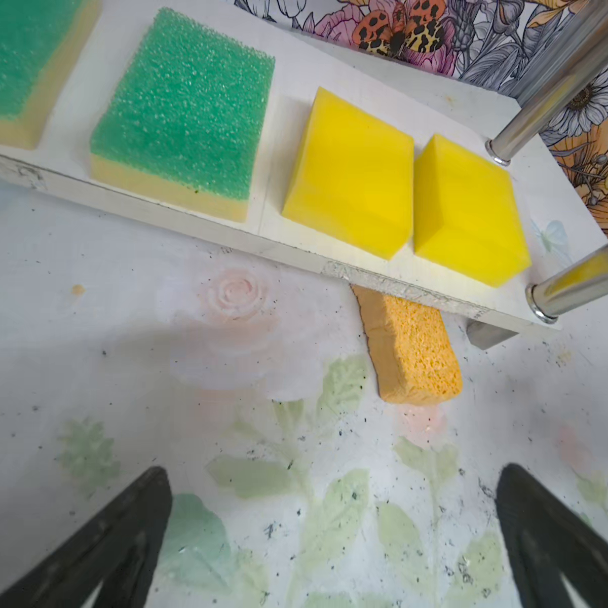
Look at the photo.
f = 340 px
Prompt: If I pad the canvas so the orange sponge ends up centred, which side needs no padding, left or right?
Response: left

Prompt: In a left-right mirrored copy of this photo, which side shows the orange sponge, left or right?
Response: left

